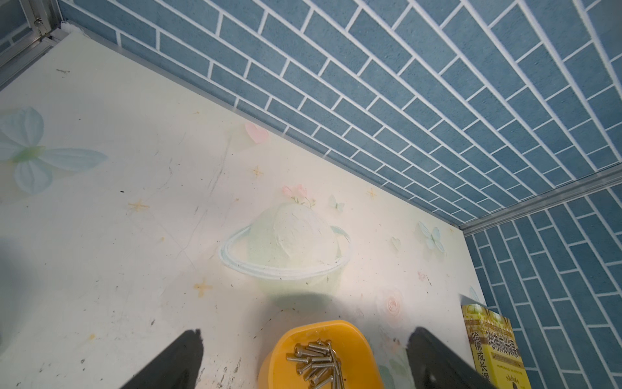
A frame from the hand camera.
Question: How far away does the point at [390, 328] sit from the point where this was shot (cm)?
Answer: 44 cm or so.

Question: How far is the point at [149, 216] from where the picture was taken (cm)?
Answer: The depth is 30 cm.

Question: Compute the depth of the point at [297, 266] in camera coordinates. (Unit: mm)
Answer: It's roughly 386 mm from the lens.

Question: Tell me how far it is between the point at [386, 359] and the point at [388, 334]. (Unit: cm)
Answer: Roughly 4 cm.

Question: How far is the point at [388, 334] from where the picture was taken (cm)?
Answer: Maybe 43 cm.

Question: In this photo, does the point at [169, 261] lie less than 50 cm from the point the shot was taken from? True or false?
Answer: true

